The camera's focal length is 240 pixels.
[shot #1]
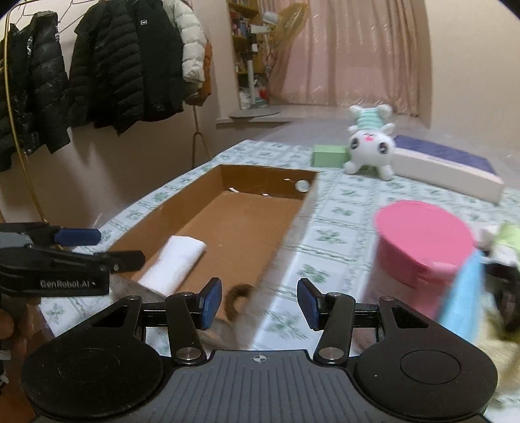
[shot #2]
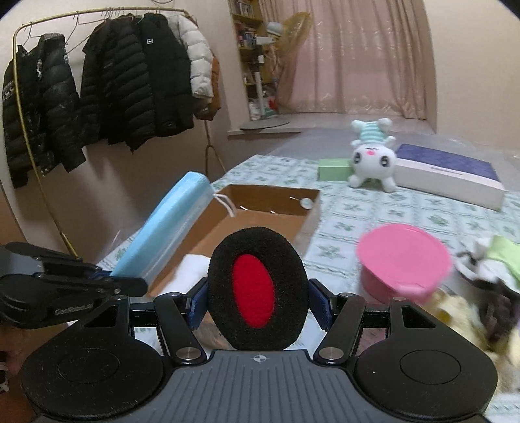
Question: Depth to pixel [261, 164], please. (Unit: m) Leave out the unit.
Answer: 0.834

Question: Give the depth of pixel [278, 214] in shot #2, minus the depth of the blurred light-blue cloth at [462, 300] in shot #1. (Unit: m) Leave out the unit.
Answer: 0.382

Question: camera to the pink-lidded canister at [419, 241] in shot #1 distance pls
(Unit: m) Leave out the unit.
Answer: 0.148

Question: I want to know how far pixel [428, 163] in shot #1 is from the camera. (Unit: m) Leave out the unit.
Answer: 0.489

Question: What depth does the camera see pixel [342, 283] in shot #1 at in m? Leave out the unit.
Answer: 0.293

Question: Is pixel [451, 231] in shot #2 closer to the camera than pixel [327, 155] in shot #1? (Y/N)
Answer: Y

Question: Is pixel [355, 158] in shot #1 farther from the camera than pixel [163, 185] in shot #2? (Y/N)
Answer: N

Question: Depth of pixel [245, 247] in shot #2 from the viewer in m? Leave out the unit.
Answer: 0.142

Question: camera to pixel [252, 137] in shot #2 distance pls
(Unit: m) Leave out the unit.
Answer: 1.742

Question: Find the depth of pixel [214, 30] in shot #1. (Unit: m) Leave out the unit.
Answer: 1.375

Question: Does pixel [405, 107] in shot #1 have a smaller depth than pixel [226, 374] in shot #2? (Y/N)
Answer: N

